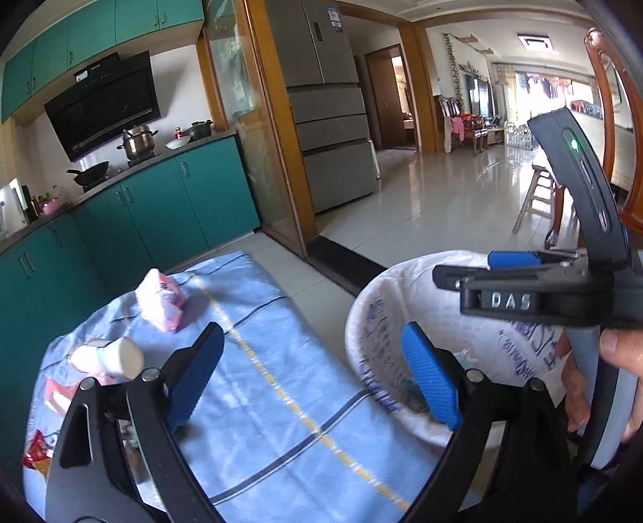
Question: Could you estimate how far the blue striped tablecloth at pixel (x=281, y=362) is from the camera?
Answer: In this image, the depth of the blue striped tablecloth at pixel (x=281, y=362) is roughly 22.4cm.

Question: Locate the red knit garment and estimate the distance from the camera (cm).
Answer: I don't see a red knit garment.

